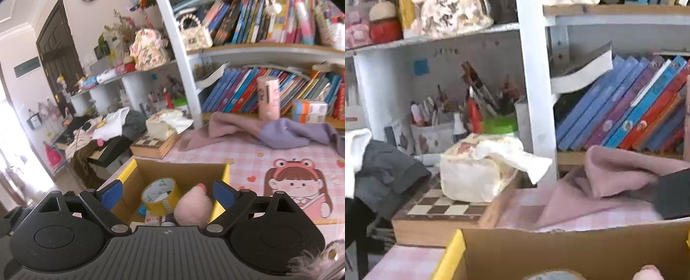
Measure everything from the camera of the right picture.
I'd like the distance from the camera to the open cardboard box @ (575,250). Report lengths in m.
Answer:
Roughly 0.369 meters from the viewpoint.
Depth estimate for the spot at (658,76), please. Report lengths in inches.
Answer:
It's 27.8 inches away.
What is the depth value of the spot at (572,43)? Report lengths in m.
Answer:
It's about 0.918 meters away.
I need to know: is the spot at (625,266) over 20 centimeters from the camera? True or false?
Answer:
True.
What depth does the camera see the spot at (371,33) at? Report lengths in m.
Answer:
Its depth is about 0.786 meters.
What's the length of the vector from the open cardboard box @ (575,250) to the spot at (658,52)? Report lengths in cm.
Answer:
That's roughly 49.9 centimeters.
